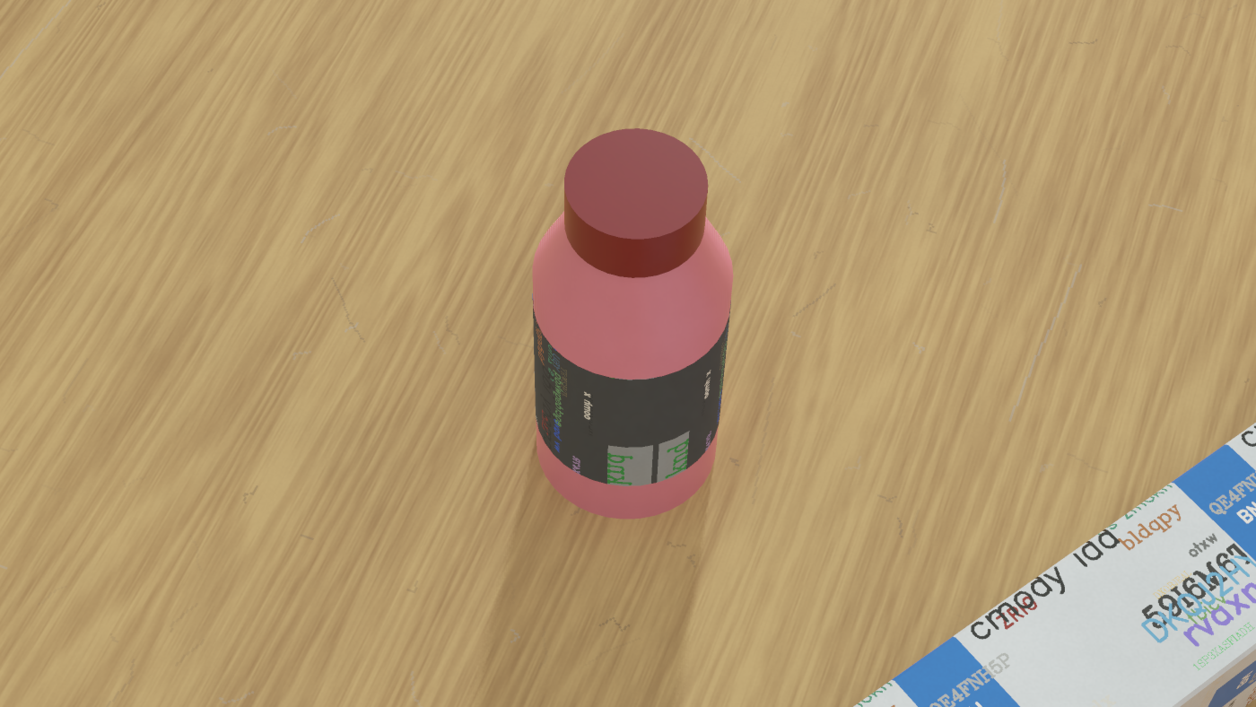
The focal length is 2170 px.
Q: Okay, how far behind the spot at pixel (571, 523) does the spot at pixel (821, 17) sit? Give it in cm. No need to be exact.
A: about 10 centimetres
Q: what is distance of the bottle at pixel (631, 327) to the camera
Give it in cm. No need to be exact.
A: about 46 centimetres
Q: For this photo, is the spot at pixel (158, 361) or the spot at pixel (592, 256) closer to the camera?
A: the spot at pixel (592, 256)
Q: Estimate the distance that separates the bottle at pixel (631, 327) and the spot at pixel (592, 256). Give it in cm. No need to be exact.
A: about 2 centimetres
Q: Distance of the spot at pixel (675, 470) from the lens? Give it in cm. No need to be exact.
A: about 51 centimetres
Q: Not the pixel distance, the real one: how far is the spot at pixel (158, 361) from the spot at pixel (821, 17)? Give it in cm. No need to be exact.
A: about 21 centimetres
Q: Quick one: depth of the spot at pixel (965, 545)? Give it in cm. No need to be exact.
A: about 52 centimetres
